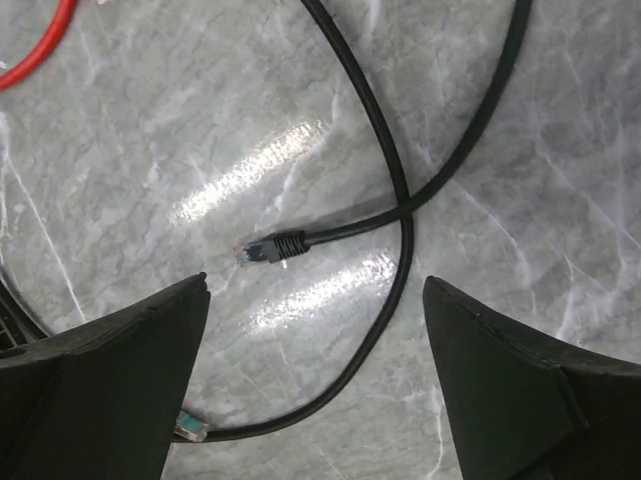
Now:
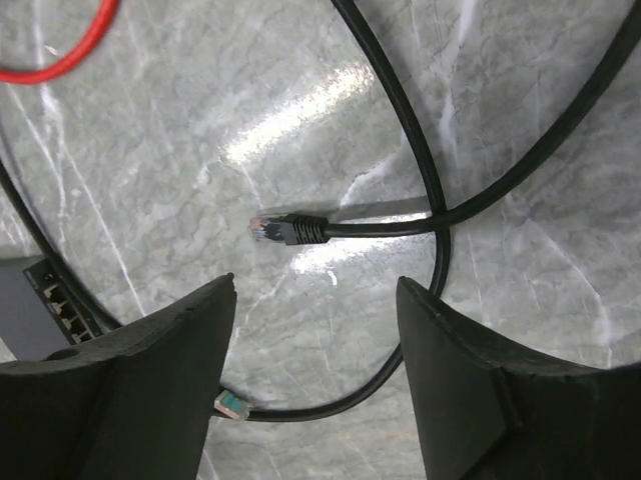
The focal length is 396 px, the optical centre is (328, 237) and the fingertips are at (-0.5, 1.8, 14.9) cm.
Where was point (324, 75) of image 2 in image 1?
[261, 67]
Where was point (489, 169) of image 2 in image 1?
[409, 135]
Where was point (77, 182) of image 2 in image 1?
[21, 196]
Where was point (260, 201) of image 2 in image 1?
[209, 192]
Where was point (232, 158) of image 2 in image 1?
[182, 152]
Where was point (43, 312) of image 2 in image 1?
out of view
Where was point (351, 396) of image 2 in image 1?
[318, 398]
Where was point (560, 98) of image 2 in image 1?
[455, 69]
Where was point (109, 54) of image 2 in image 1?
[61, 64]
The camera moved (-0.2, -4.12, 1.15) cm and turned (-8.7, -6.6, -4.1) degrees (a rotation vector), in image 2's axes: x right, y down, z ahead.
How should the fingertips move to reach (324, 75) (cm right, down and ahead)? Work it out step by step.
Same point in image 1: (261, 67)
Lens distortion: small
With the camera's turn undone = (261, 67) rotated by (8.7, 6.6, 4.1) degrees = (319, -10)
Shift in y = -10 - 75 = -85 px
Pixels from centre = -10 - 237 = -247 px
Depth = (focal length * move down - pixels from centre * move ahead) / shift = (396 * (-4.12) - (-247) * 1.15) / (-85) = (-1631.52 - (-284.05)) / (-85) = -1347.47 / (-85) = 15.9 cm
Right of the camera = (x - centre x) * depth / focal length = (324 - 328) * 15.9 / 396 = -0.2 cm
Down from the camera = (y - centre y) * depth / focal length = (75 - 237) * 15.9 / 396 = -6.5 cm
Offset = (right, down, depth) - fingertips = (-0.2, -6.5, 15.9) - (-0.5, 1.8, 14.9) = (0.3, -8.3, 1.0) cm
Would the fingertips close on that exact spot? no
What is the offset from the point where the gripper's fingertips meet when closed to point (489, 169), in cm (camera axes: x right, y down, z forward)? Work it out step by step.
Same point in image 1: (409, 135)
Lens distortion: small
With the camera's turn undone = (409, 135) rotated by (8.7, 6.6, 4.1) degrees = (474, 72)
Shift in y = 72 - 169 = -97 px
Pixels from centre = 72 - 237 = -165 px
Depth = (focal length * move down - pixels from centre * move ahead) / shift = (396 * (-4.12) - (-165) * 1.15) / (-97) = (-1631.52 - (-189.75)) / (-97) = -1441.77 / (-97) = 14.9 cm
Right of the camera = (x - centre x) * depth / focal length = (489 - 328) * 14.9 / 396 = 6.1 cm
Down from the camera = (y - centre y) * depth / focal length = (169 - 237) * 14.9 / 396 = -2.6 cm
Offset = (right, down, depth) - fingertips = (6.1, -2.6, 14.9) - (-0.5, 1.8, 14.9) = (6.6, -4.4, 0.0) cm
Would the fingertips close on that exact spot? no
